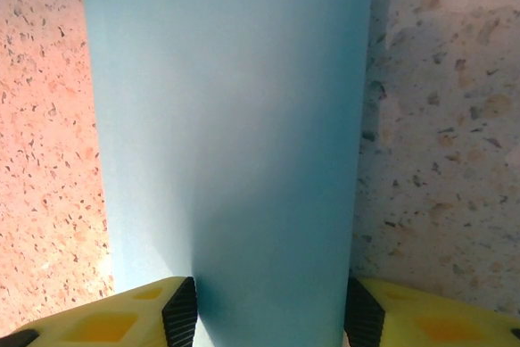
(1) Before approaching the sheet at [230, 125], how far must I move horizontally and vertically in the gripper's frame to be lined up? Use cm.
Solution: Left by 1.1 cm, up by 4.2 cm.
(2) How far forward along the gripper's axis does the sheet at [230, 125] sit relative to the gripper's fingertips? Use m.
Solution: 0.015 m.
